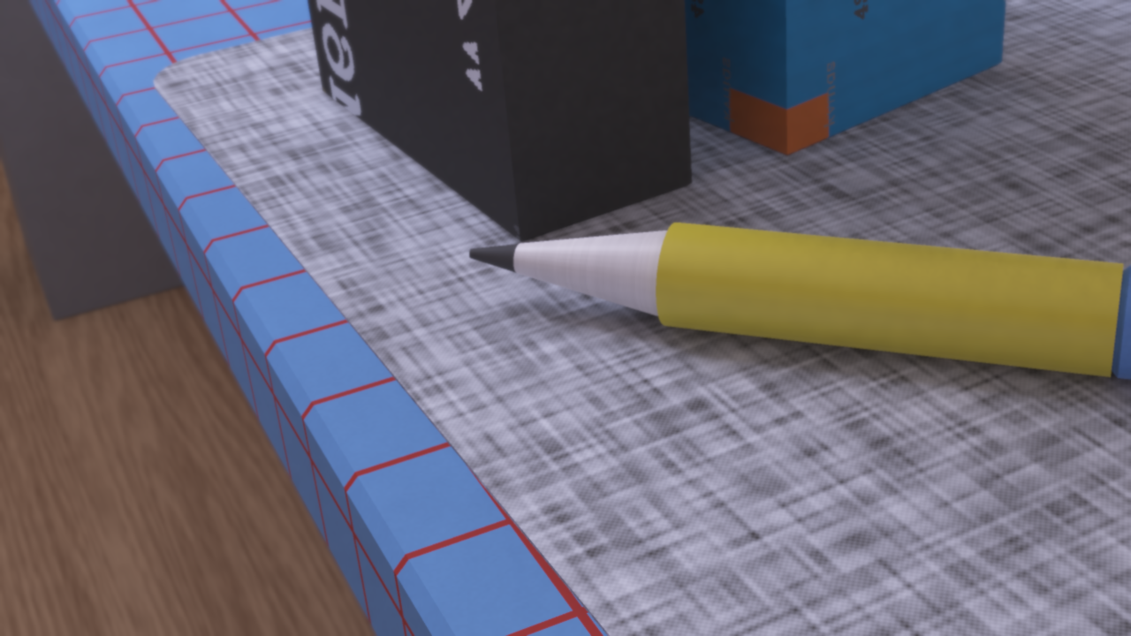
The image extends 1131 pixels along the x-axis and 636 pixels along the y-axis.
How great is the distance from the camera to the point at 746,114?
0.310 m

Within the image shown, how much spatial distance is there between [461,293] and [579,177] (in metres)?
0.033

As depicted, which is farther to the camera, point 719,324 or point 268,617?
point 268,617

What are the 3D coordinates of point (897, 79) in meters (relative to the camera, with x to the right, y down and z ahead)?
(0.067, -0.048, 0.316)

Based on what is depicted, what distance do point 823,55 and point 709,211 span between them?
4.0 cm

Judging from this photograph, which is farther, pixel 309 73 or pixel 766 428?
pixel 309 73

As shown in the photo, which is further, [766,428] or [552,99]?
[552,99]

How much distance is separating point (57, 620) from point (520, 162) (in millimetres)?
1251

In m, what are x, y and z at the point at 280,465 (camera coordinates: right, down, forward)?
(-0.288, 0.150, 1.585)

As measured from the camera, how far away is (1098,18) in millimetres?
355

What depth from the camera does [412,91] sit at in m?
0.305

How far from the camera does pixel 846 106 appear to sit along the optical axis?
1.016 ft

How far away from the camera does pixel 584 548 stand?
20.6cm

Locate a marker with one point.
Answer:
(853, 292)

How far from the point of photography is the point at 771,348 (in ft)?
0.805

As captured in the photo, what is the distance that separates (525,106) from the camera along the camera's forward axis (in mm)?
271

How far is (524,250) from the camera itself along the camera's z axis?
0.844ft

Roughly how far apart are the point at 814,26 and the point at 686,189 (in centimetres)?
3.9
